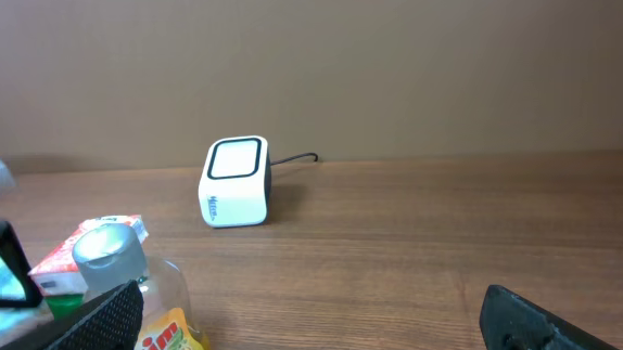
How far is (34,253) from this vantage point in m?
0.479

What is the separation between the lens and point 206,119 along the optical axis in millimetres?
643

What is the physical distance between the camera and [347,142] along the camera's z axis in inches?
24.36

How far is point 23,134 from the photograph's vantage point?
0.728 m

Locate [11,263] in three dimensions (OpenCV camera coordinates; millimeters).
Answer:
(-228, 67, 265)

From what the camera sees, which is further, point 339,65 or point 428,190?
point 339,65

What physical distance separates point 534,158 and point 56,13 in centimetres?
82.8

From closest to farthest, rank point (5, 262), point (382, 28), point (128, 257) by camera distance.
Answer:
point (128, 257) < point (5, 262) < point (382, 28)

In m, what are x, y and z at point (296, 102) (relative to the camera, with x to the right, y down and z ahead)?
(-0.025, -0.124, 0.599)

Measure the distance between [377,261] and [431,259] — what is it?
57mm

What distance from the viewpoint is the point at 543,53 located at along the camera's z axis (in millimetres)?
502

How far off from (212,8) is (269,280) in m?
0.427

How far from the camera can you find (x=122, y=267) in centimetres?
17.7

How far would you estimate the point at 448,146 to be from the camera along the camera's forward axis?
1.941 feet

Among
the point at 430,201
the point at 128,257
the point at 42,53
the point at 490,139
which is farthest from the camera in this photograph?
the point at 42,53

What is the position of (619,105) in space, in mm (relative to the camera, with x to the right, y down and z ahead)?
(459, -104, 519)

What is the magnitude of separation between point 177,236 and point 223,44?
31.5 centimetres

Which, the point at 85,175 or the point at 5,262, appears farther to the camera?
the point at 85,175

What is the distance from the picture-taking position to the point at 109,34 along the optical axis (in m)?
0.597

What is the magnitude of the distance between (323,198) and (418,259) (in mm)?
181

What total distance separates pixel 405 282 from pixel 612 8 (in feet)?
1.528

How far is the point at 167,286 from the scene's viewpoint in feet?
0.692

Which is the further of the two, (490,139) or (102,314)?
(490,139)
